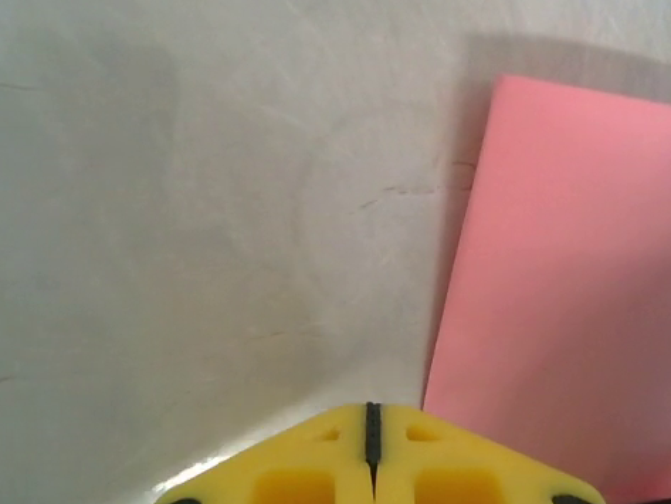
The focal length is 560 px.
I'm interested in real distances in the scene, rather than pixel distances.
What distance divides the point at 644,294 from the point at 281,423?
93 mm

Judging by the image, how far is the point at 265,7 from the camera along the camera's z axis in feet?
0.284

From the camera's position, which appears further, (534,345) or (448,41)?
(534,345)

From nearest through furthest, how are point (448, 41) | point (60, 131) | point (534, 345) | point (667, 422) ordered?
point (60, 131), point (448, 41), point (534, 345), point (667, 422)

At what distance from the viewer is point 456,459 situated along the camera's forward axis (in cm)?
7.2

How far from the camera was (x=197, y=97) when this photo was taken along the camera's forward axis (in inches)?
3.36

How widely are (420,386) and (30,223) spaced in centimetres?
7.6

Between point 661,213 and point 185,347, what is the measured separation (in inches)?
4.38

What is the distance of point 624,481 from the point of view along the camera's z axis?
0.148 m

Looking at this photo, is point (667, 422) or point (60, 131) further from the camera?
point (667, 422)

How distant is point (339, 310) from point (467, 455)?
0.038 meters

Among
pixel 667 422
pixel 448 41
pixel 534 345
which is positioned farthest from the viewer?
pixel 667 422

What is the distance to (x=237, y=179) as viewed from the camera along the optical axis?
9.1 centimetres

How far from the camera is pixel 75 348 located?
3.40 inches

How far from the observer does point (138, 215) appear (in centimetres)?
8.6

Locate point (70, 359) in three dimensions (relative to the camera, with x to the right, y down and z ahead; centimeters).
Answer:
(-4.0, 1.6, 8.6)

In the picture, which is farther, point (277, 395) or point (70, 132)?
point (277, 395)

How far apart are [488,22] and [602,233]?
0.179 ft

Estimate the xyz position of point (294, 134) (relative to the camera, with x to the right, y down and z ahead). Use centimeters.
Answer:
(-0.7, -2.0, 9.3)

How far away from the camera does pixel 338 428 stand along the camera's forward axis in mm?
83

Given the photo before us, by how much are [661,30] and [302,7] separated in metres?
0.089

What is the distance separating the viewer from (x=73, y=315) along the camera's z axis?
8.5 cm

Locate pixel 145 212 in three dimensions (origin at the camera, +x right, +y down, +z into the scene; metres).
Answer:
(-0.029, -0.006, 0.086)
